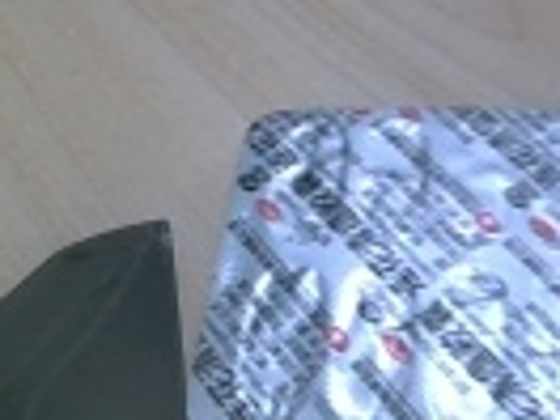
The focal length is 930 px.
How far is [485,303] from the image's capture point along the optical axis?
128mm

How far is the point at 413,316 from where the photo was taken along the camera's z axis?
0.423 feet

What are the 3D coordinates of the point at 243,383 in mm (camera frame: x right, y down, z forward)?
(-4, 24, 130)

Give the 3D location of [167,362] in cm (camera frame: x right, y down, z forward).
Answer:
(-1.0, 1.5, 9.4)

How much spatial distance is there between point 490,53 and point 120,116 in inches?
2.70

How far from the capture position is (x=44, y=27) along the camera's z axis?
7.64 inches

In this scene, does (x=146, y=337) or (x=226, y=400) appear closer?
(x=146, y=337)

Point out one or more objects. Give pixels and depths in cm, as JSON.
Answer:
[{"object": "silver foil blister pack", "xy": [519, 277], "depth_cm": 12.8}]

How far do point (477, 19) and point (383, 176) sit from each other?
4.9cm

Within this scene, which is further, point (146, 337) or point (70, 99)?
point (70, 99)

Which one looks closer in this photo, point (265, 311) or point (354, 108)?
point (265, 311)

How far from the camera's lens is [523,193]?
0.441 feet

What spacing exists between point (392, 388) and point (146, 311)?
4.7cm

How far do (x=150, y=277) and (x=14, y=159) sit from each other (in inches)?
3.69

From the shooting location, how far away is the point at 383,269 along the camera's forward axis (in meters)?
0.13

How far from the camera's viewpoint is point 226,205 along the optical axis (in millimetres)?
147

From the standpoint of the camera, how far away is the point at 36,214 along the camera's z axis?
16.7 centimetres

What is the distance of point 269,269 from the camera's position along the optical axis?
13.8 centimetres
